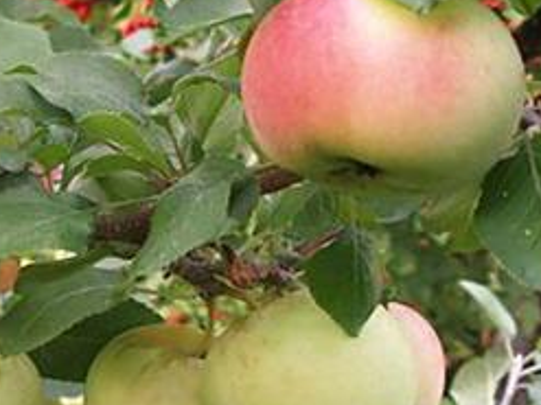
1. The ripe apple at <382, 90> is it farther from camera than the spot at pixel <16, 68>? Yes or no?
No
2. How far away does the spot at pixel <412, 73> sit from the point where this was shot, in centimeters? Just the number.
56.8
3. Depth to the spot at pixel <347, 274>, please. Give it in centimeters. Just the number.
66.9
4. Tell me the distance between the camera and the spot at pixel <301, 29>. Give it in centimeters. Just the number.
57.5
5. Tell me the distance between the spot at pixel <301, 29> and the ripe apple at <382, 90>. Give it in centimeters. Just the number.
2.9
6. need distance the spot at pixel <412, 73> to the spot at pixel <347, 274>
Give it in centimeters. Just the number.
11.7
